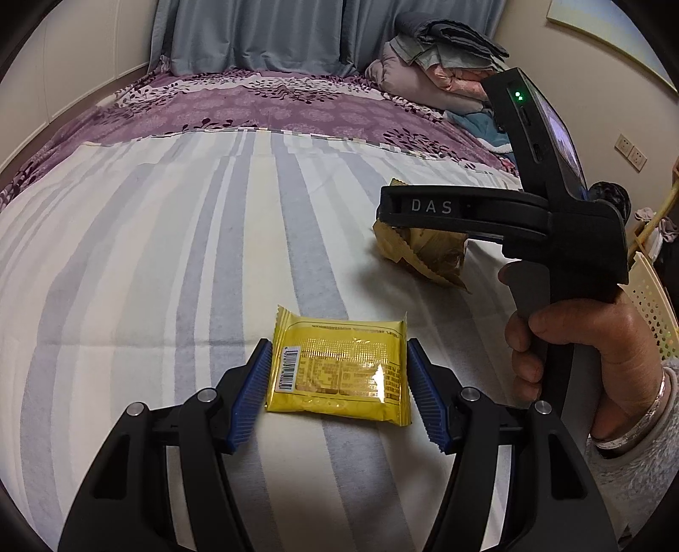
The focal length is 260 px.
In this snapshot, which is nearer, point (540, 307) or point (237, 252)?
point (540, 307)

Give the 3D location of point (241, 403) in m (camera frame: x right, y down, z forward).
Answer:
(-0.031, 0.041, 0.076)

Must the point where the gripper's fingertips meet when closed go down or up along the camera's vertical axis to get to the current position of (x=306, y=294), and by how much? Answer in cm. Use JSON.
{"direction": "up", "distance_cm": 2.6}

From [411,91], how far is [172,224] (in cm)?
125.4

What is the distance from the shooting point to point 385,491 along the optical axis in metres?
0.09

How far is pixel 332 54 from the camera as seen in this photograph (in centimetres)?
92.6

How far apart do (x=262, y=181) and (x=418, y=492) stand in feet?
0.91

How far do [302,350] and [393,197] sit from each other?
88 millimetres

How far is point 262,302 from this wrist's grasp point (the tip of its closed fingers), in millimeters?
50

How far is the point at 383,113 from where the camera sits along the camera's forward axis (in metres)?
0.77

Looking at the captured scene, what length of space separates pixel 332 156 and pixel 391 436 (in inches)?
12.46

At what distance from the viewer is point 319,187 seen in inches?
9.81

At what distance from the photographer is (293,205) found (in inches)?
8.58

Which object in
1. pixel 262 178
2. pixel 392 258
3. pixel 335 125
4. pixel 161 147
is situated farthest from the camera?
pixel 335 125

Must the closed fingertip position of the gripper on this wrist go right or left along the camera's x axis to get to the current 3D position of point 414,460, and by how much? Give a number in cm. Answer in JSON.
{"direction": "right", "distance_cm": 3.9}

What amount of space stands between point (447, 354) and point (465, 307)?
4.6cm

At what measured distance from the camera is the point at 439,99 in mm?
975

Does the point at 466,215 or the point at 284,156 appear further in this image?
the point at 284,156

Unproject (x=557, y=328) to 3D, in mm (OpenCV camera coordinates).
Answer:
(101, 23, 86)

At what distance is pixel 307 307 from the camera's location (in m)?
0.15

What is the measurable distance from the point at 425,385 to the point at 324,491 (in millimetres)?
67

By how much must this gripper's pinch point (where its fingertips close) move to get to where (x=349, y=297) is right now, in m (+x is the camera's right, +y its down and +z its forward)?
(0.008, -0.023, 0.029)

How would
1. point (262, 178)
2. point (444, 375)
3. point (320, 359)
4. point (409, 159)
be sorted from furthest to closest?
point (409, 159) → point (262, 178) → point (320, 359) → point (444, 375)

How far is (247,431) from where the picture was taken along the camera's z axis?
7.6cm

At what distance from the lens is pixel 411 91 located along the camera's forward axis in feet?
3.17

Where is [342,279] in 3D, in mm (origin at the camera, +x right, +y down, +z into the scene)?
(4, 0, 169)

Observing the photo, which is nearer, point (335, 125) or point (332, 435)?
point (332, 435)
